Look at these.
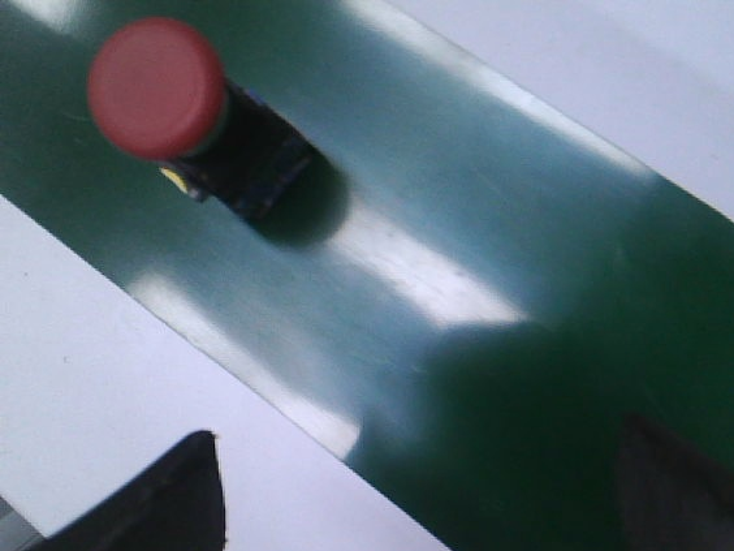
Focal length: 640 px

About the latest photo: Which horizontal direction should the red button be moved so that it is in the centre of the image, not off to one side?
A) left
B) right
B
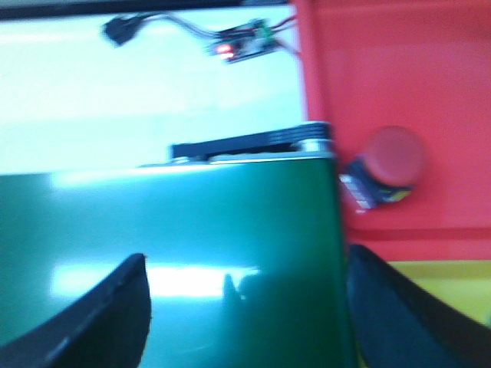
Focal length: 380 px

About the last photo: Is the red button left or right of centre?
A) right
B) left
A
